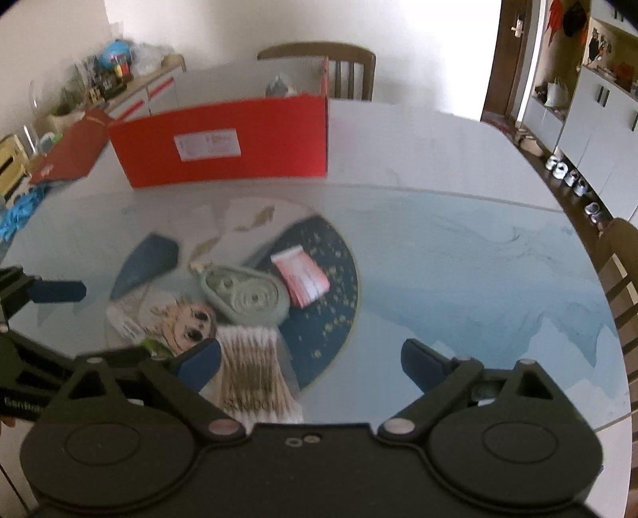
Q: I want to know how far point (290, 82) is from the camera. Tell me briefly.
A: Around 16.3 in.
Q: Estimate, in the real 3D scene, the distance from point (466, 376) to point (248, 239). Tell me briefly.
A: Just about 9.6 in.
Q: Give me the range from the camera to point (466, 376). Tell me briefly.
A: Close to 3.0 in.
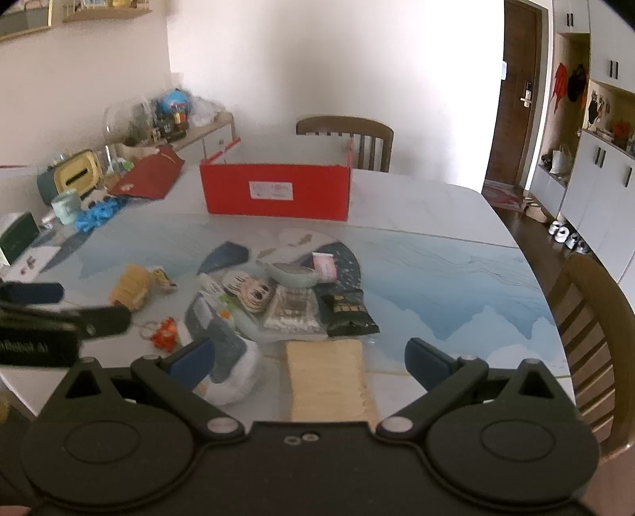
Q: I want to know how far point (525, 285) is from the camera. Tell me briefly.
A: Around 15.3 in.
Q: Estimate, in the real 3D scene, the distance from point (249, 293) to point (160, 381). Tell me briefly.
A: Just about 10.9 in.
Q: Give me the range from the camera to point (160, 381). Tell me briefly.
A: Close to 2.8 in.
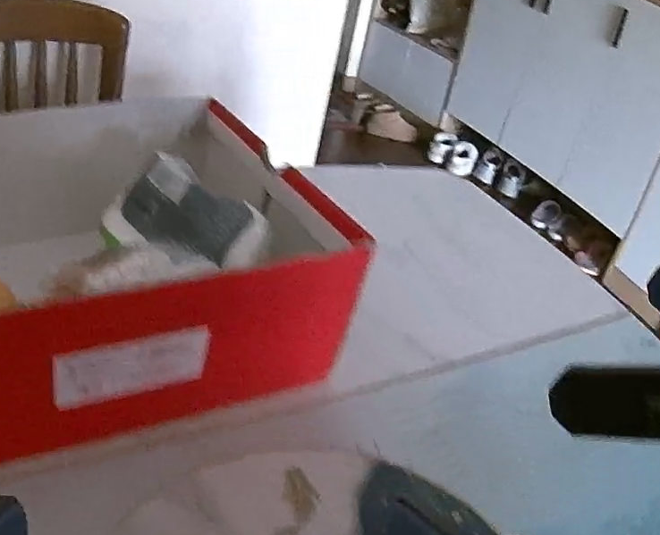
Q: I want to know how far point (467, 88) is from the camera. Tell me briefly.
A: Around 104.8 in.
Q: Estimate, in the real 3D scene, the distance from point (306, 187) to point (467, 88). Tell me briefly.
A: Just about 95.8 in.
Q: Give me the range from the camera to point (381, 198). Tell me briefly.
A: Close to 25.9 in.
